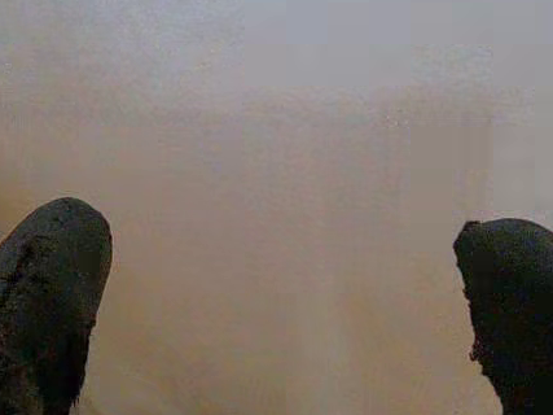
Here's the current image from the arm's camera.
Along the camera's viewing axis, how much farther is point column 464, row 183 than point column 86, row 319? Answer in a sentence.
Compared with point column 86, row 319, point column 464, row 183 is farther from the lens by 6.7 inches.

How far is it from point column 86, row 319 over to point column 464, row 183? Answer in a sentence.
Going straight from point column 86, row 319 to point column 464, row 183 covers 8.2 inches.

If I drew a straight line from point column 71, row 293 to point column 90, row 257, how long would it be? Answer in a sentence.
The 3D distance between point column 71, row 293 and point column 90, row 257 comes to 0.4 inches.

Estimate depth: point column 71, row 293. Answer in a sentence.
The camera depth at point column 71, row 293 is 3.0 inches.

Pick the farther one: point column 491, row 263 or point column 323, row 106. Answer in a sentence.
For point column 491, row 263 versus point column 323, row 106, the deeper object is point column 323, row 106.

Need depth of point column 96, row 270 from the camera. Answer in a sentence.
From the look of it, point column 96, row 270 is 3.4 inches from the camera.

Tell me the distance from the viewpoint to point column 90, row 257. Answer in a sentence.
In this image, the depth of point column 90, row 257 is roughly 3.4 inches.

